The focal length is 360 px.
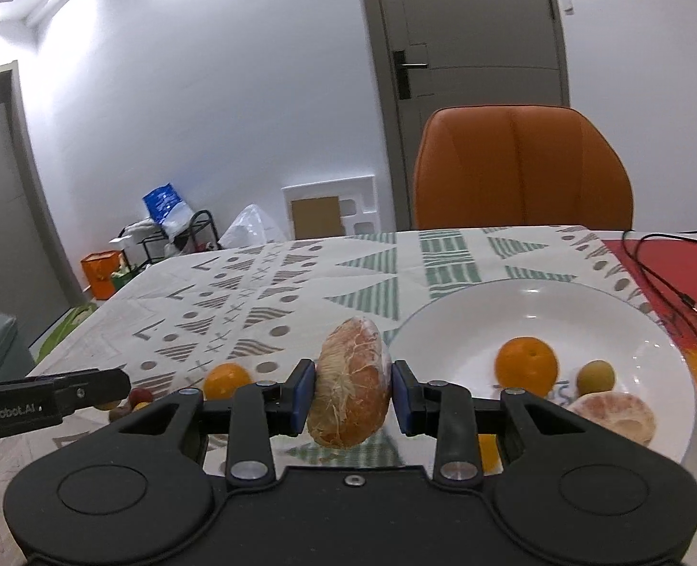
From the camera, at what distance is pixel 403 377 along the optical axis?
11.0 cm

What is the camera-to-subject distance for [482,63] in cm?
125.2

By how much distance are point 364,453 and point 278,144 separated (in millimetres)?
1645

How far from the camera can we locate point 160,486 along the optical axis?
0.047m

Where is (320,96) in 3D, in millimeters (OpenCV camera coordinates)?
(-127, -841, 1460)

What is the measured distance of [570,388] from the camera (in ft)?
0.645

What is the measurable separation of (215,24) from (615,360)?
192.9cm

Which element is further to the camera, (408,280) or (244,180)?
(244,180)

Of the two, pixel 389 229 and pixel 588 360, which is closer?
pixel 588 360

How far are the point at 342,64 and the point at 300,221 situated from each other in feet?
2.554

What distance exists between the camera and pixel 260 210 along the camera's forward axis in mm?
1661

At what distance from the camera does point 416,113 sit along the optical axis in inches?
56.15

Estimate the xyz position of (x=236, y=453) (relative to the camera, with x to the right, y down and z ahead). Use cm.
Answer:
(-2.2, 3.3, 6.1)

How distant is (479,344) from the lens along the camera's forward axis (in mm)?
245

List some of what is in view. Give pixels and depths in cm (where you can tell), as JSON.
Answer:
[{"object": "orange chair", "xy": [522, 166], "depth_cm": 63.3}, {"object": "black cable", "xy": [683, 298]}, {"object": "small green fruit", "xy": [595, 377], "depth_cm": 17.7}, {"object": "white plate", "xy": [465, 311], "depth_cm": 25.5}]

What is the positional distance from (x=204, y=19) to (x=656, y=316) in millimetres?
1985

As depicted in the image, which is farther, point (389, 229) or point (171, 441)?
point (389, 229)

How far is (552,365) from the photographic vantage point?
0.184 m
